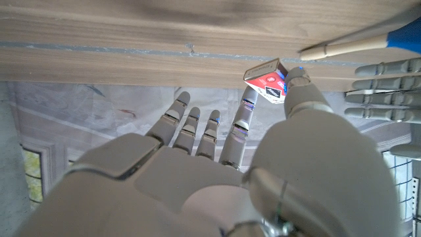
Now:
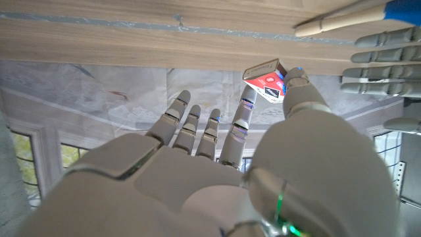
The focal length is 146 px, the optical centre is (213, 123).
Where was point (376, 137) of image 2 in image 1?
[384, 153]
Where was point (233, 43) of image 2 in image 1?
[240, 65]
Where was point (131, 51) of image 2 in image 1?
[143, 73]
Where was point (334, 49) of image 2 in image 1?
[337, 69]
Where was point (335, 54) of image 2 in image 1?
[339, 73]
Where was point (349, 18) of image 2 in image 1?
[353, 45]
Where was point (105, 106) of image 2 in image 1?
[114, 124]
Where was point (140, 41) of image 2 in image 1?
[152, 64]
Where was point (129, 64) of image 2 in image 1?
[139, 84]
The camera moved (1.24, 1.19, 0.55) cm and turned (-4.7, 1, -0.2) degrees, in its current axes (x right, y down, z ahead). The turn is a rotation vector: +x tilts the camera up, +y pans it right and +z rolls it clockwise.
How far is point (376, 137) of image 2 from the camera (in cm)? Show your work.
Same point in image 1: (384, 153)
Lens distortion: small
With the camera's turn undone = (384, 153) rotated by (4.7, -1, 0.2) degrees = (376, 141)
Shift in y = 141 − 137 = 4 px, too small to triangulate
Depth by eye ≈ 68.0 cm
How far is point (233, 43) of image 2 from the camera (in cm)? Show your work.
Same point in image 1: (240, 65)
Lens distortion: small, but non-square pixels can throw off triangulation
Depth by eye ≈ 31.1 cm
